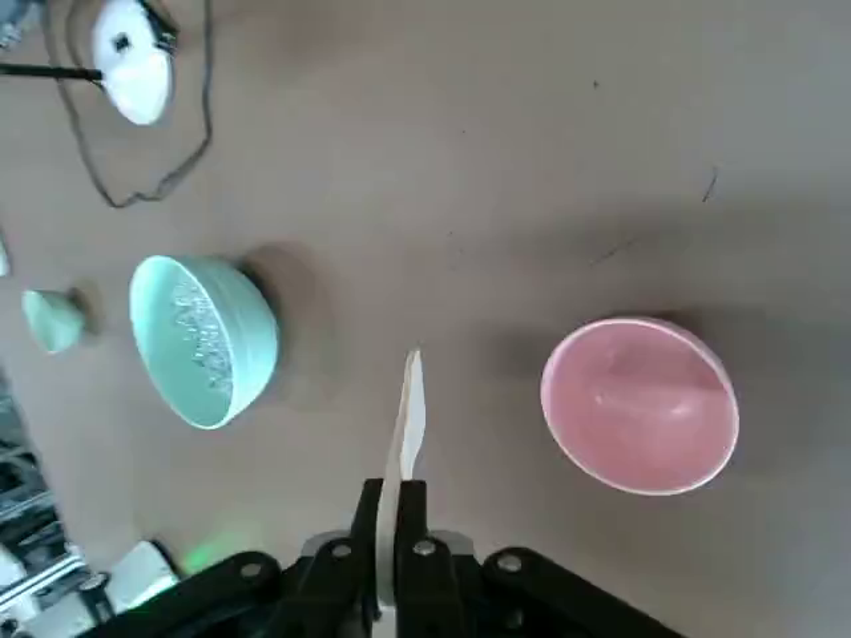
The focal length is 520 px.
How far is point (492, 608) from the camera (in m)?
0.099
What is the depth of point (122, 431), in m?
0.996
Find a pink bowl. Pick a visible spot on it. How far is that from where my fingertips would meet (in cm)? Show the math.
Where the fingertips would meet: at (399, 501), depth ≈ 15.6 cm
Pink bowl: at (638, 406), depth ≈ 36.4 cm
Ahead = object depth − fingertip depth = 36.4 − 15.6 = 20.8 cm
Right of the fingertips ≈ 15.9 cm
Down from the fingertips ≈ 0.6 cm
Distance = √(ahead² + right² + down²) = √(20.8² + 15.9² + 0.6²) = 26.2 cm
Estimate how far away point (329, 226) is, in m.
0.514
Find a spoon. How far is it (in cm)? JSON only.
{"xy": [402, 459], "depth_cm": 16.3}
